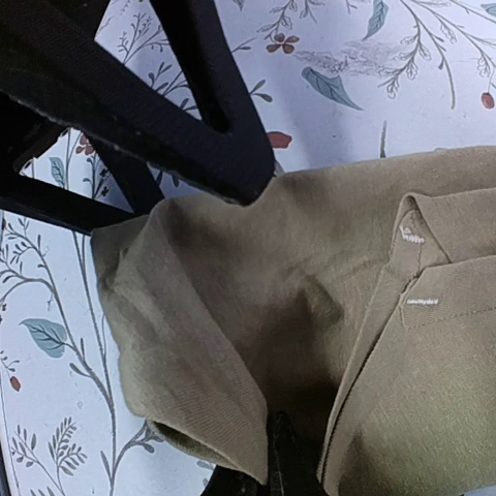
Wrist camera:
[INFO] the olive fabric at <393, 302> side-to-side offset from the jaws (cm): 3.5 to the right
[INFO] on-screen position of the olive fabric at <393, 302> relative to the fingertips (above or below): above
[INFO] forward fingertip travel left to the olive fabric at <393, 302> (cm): 1.1
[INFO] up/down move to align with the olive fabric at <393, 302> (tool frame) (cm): 3.6 up
